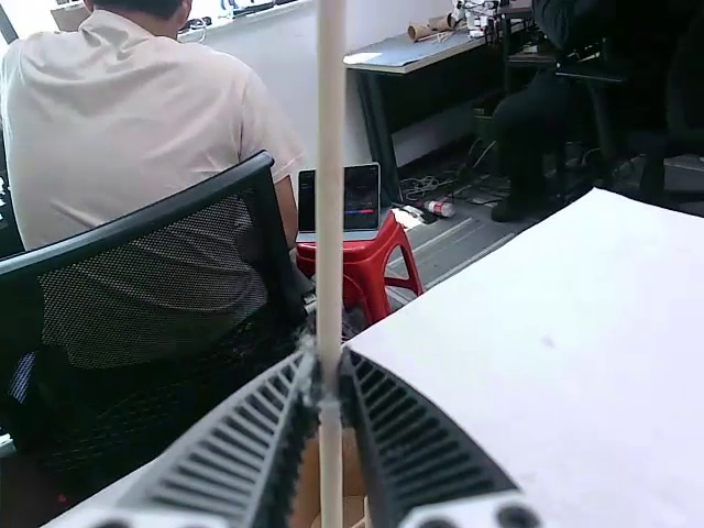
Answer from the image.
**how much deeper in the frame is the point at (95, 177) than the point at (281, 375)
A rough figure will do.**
62 centimetres

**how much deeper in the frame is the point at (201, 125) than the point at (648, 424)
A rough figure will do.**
35 centimetres

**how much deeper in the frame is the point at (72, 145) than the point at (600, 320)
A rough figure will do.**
19 centimetres

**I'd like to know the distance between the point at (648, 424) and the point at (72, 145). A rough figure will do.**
79 centimetres

